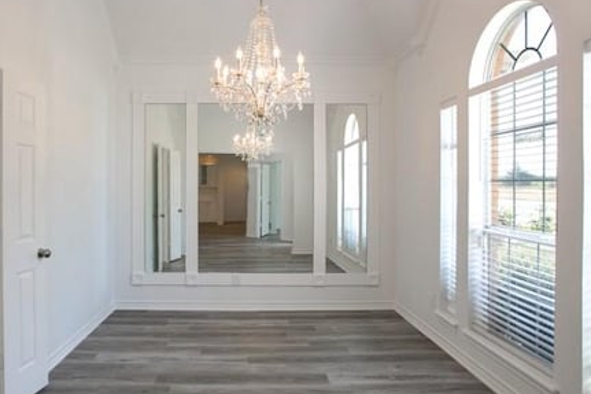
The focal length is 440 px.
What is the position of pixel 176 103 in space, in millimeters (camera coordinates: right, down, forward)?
(-1493, -1161, 5284)

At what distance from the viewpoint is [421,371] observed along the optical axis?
379 centimetres

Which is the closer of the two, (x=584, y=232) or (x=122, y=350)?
(x=584, y=232)

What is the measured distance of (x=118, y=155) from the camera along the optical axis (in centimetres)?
517

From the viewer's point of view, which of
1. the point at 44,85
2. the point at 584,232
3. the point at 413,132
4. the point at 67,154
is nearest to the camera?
the point at 584,232

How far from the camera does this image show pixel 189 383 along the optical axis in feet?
10.9

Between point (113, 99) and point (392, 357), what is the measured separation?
163 inches

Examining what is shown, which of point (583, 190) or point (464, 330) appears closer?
point (583, 190)

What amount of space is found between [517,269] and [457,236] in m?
0.69

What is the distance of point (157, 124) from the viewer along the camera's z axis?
5.32 m

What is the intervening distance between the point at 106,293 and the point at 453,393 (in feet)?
12.0

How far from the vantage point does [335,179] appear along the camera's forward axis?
18.4ft

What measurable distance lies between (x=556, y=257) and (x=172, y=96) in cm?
421

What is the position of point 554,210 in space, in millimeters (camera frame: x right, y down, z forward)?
(1617, 83, 3007)

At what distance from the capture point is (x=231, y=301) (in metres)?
5.41

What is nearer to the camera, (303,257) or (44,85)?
(44,85)

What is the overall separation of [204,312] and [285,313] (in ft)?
3.19

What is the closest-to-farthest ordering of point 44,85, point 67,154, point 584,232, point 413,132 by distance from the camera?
point 584,232 → point 44,85 → point 67,154 → point 413,132

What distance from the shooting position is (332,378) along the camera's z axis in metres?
3.57

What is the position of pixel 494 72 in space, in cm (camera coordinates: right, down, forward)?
(154, -98, 364)

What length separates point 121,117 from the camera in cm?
516

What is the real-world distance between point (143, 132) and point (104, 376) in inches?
115

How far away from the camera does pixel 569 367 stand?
2.75 meters
